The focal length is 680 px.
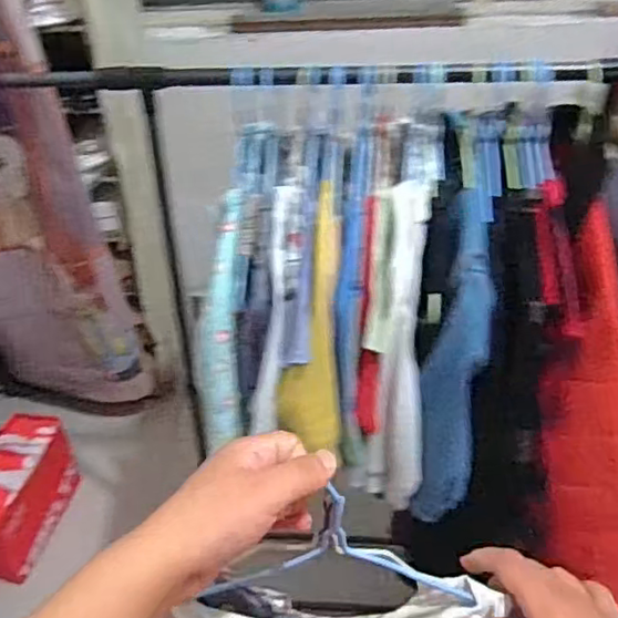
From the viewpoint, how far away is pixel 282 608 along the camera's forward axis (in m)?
0.497

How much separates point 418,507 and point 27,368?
126.7 centimetres

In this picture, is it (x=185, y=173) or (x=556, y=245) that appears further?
(x=185, y=173)

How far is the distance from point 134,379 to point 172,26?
2.906 ft

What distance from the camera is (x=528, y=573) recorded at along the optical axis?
0.474 metres

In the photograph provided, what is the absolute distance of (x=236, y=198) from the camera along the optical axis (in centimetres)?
84.3

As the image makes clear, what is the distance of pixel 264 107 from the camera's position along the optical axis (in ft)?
2.706

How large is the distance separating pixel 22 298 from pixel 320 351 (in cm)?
118.1

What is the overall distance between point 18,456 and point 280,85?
45.70 inches

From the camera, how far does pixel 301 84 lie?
80.4 cm

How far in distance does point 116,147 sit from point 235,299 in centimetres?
81.5

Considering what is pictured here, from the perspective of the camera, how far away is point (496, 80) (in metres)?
0.784

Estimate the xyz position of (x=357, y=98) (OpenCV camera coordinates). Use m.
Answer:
(0.057, -0.261, 0.821)

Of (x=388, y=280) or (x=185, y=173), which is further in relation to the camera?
(x=185, y=173)

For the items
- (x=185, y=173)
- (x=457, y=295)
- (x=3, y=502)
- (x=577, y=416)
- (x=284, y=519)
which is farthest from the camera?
(x=3, y=502)

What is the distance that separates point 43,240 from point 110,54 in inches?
19.41

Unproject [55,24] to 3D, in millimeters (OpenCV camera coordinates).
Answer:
(-508, -571, 1297)

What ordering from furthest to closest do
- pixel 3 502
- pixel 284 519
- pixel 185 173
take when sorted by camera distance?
pixel 3 502
pixel 185 173
pixel 284 519

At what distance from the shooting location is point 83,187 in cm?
143.8

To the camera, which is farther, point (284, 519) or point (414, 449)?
point (414, 449)

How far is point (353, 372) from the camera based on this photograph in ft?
2.594

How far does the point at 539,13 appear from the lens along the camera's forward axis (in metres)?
1.620

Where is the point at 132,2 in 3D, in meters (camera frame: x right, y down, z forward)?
(-0.407, -0.704, 1.491)
